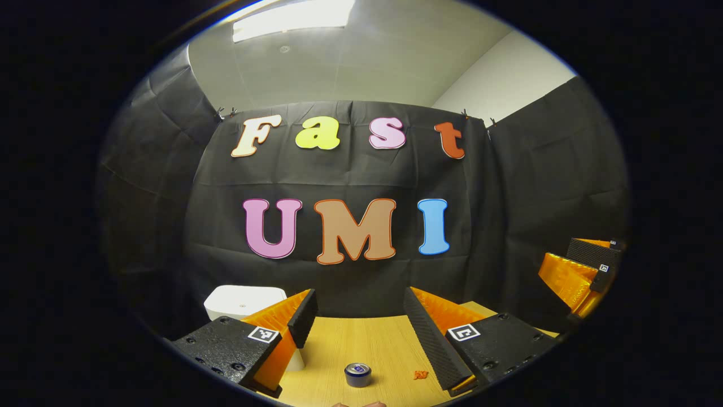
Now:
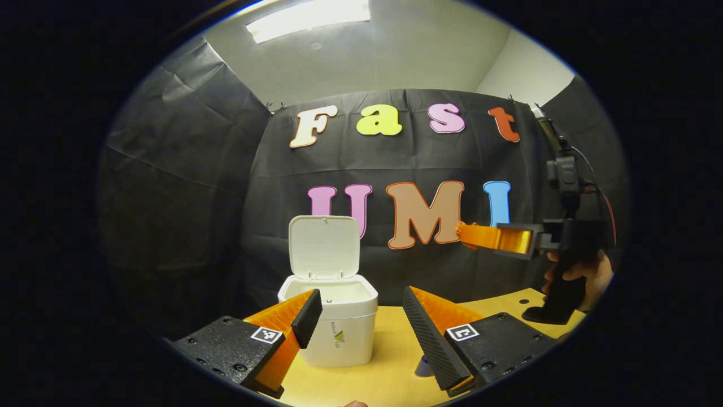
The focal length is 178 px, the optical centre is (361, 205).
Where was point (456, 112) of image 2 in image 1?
[399, 127]
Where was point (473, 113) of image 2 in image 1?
[417, 128]
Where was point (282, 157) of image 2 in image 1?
[224, 166]
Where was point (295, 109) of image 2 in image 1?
[243, 116]
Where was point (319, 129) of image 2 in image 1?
[261, 139]
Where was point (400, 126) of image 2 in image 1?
[338, 141]
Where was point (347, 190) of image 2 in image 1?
[278, 204]
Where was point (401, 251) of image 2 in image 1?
[329, 266]
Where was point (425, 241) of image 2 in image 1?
[354, 257]
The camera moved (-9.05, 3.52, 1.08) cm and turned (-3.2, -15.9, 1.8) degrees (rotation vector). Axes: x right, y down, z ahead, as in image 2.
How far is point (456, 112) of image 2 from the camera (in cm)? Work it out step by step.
Same point in image 1: (399, 127)
Lens distortion: too large to triangulate
Estimated depth ~ 71.0 cm
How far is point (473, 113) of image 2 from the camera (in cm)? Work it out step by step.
Same point in image 1: (417, 128)
Lens distortion: too large to triangulate
Estimated depth ~ 68.2 cm
